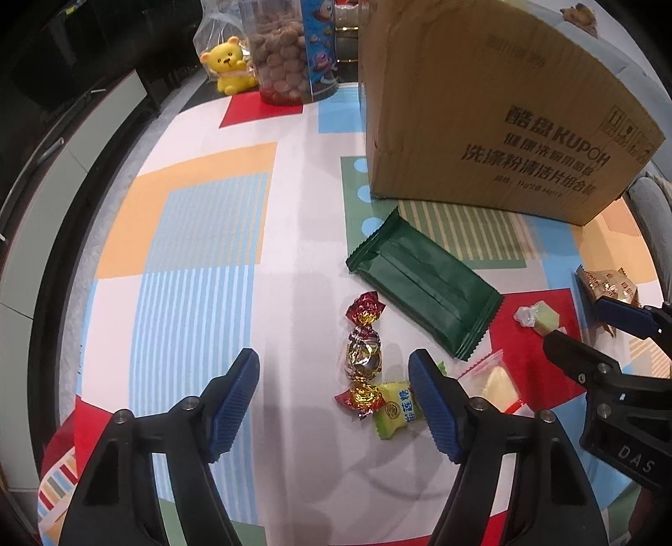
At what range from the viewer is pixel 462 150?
0.395ft

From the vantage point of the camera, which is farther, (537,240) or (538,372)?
(537,240)

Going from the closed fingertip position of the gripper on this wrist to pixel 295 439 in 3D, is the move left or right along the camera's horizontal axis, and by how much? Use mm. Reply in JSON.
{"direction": "left", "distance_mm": 20}

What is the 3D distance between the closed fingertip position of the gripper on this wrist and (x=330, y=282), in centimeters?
4.4

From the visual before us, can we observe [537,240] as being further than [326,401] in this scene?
Yes

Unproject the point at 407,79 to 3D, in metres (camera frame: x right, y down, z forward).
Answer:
(0.033, -0.092, 0.084)

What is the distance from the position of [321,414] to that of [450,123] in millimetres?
169

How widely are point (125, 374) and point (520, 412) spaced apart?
0.263m

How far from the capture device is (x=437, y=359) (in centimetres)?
13.5

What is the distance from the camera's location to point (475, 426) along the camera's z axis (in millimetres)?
64

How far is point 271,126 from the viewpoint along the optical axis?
8.71 inches

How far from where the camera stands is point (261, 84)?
0.725 feet

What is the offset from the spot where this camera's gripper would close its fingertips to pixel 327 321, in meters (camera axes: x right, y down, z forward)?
(-0.003, -0.014, 0.016)

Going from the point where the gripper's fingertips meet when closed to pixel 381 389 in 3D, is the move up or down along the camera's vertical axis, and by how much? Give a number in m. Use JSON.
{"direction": "down", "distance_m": 0.019}

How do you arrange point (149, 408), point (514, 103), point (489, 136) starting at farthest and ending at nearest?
point (149, 408) > point (489, 136) > point (514, 103)

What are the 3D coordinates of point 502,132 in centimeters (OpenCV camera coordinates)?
(9.3, -8.4, 10.1)

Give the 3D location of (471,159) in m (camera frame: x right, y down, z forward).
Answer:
(0.084, -0.076, 0.126)

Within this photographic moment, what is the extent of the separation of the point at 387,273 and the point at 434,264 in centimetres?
3.0

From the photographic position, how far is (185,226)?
0.588 ft

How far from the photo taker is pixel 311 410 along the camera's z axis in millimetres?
128

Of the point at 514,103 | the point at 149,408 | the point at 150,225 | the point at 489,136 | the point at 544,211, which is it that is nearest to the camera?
the point at 514,103

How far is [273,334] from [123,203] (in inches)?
9.16

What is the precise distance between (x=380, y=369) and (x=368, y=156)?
0.143 metres

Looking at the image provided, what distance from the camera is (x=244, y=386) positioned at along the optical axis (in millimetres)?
96

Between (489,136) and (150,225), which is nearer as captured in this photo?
(489,136)

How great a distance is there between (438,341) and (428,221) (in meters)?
0.083

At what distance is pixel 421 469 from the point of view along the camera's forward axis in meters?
0.112
